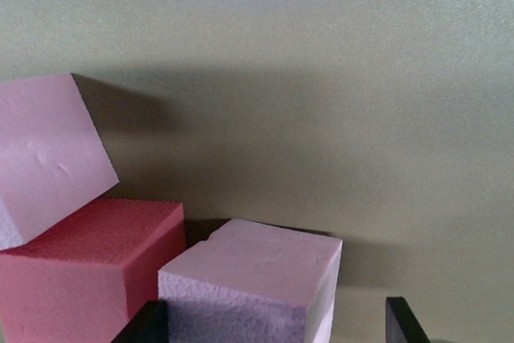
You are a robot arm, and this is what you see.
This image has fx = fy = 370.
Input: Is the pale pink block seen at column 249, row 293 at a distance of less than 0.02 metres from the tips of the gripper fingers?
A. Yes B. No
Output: B
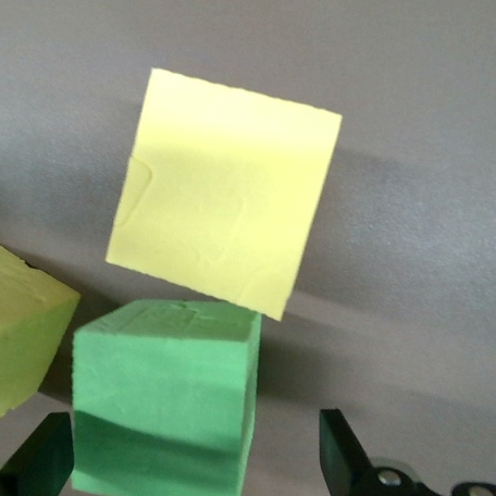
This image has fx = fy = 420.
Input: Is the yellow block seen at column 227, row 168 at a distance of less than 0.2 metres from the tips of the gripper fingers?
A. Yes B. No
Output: A
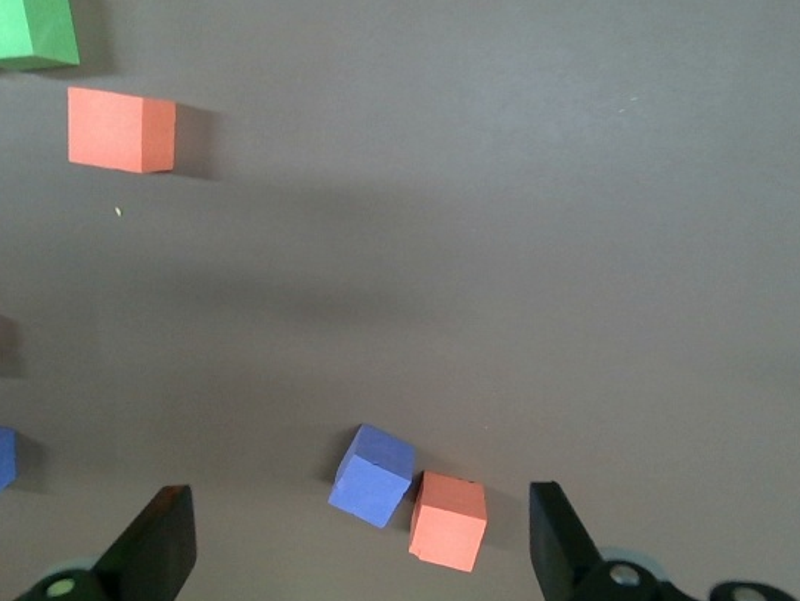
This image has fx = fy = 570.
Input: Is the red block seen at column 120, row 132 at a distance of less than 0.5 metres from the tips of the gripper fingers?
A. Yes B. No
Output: A
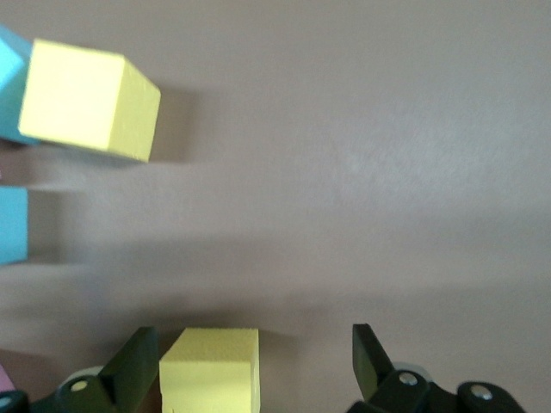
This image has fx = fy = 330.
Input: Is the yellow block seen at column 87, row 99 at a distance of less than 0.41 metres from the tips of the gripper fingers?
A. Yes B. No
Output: A
